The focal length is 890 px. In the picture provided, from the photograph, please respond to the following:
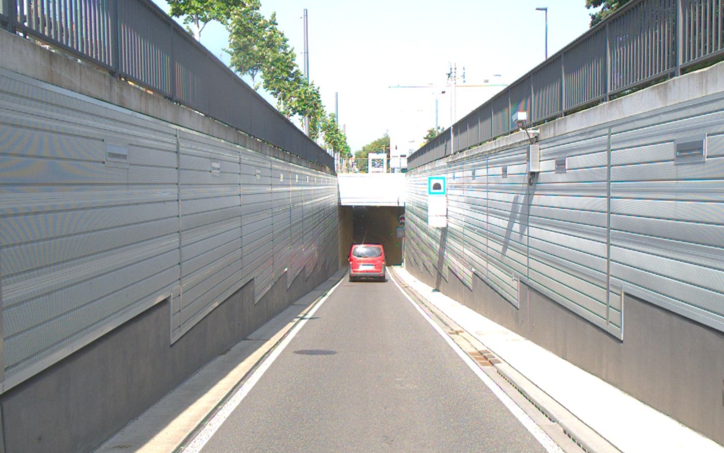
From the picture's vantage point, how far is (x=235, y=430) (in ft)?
25.3

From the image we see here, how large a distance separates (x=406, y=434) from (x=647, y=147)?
3.65 m

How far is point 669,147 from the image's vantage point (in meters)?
8.09

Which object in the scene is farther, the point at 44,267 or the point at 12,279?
the point at 44,267

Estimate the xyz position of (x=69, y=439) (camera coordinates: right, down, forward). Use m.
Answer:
(-1.97, 1.37, 6.00)

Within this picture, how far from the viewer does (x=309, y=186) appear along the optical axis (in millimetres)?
32841

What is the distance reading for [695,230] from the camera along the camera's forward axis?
7.47 meters

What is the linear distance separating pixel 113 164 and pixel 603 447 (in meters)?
4.50

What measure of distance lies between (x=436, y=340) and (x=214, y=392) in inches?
254

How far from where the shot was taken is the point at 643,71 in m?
9.56

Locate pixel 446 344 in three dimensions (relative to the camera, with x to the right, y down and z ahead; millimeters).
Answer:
(1431, 1893, 14914)

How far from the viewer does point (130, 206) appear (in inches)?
306

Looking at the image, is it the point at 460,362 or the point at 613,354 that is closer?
the point at 613,354

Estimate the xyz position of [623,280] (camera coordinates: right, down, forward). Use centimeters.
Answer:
(287, 56, 965)

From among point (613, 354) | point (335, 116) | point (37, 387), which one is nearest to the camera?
point (37, 387)

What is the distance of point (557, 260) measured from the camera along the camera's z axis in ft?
42.8

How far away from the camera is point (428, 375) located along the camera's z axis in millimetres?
11110

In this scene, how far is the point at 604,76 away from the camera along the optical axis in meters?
11.1

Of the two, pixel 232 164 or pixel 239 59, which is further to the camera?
pixel 239 59

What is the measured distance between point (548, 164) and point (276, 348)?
5.06 meters

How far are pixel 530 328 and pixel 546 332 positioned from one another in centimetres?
142

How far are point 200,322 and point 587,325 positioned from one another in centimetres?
488

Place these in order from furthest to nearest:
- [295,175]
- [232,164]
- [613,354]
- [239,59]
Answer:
1. [239,59]
2. [295,175]
3. [232,164]
4. [613,354]
